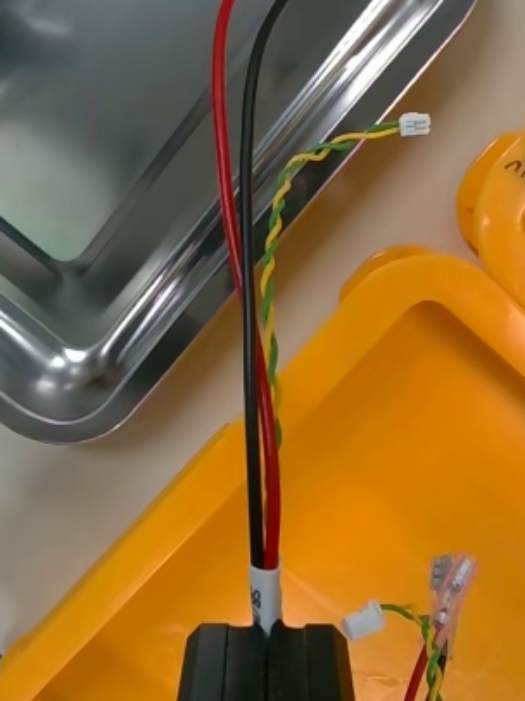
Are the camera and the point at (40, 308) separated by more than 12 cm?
yes
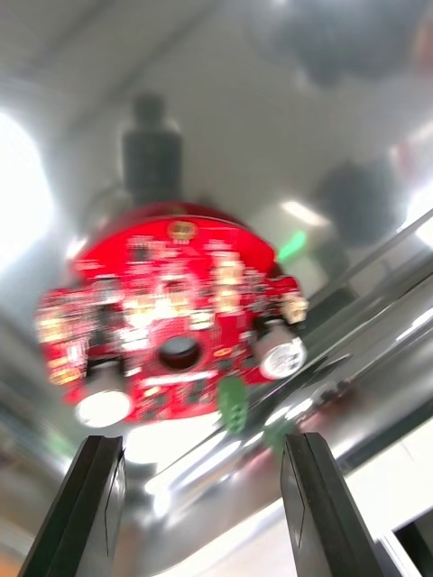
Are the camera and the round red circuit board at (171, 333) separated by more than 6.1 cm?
yes
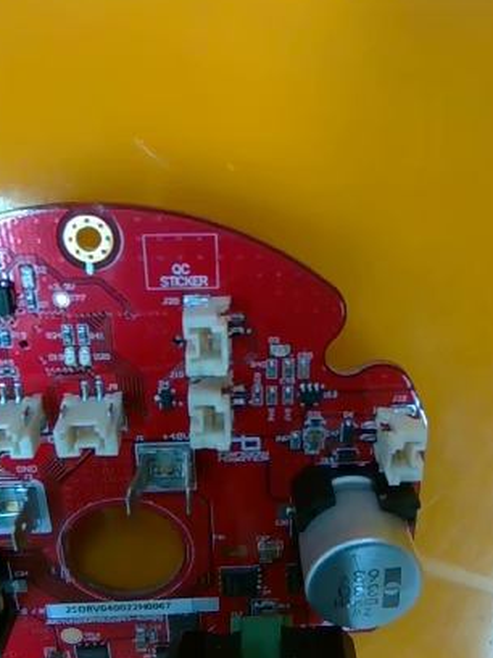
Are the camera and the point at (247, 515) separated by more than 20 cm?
no
